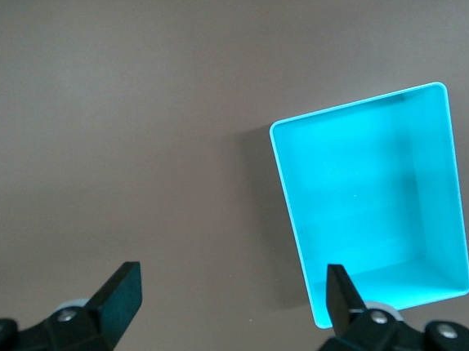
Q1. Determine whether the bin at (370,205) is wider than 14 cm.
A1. yep

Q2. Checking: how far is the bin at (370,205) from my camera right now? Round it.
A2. That's 54 cm.

